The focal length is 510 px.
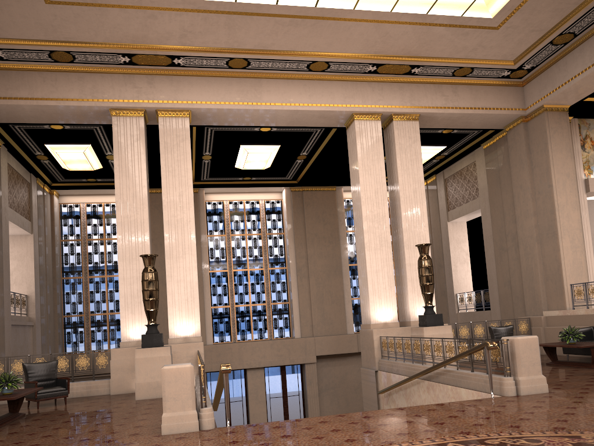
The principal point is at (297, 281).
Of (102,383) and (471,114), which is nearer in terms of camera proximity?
(102,383)

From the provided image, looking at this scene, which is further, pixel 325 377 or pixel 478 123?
pixel 325 377

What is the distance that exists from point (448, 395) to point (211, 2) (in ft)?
27.4

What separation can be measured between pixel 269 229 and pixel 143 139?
841 cm

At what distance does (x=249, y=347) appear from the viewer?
18.1m

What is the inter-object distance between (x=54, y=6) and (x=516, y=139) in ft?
37.9

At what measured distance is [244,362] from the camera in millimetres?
17967

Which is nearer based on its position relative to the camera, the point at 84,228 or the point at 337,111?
the point at 337,111

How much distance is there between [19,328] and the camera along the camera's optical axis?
14.1 m

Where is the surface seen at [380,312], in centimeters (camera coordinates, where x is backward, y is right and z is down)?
(-1247, 203, 76)

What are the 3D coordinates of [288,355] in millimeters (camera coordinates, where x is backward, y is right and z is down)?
(-18323, -302, 2649)

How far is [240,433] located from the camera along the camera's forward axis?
5.92m

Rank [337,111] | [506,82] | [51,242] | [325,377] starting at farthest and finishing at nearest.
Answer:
[325,377] > [51,242] > [506,82] > [337,111]

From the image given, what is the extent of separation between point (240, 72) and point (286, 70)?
3.62 ft

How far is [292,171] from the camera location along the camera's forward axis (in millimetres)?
17825

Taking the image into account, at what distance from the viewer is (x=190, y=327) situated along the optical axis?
11.5 metres

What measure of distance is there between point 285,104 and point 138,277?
17.6ft

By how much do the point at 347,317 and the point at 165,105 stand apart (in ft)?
34.7

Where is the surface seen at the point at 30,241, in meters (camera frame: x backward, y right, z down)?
(-15.44, -8.05, -1.20)

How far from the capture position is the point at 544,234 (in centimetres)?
1336

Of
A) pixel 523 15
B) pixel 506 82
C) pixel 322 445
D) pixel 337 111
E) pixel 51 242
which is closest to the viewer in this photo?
pixel 322 445

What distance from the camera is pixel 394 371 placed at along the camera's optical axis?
1109cm

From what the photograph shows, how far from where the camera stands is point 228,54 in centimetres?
1127
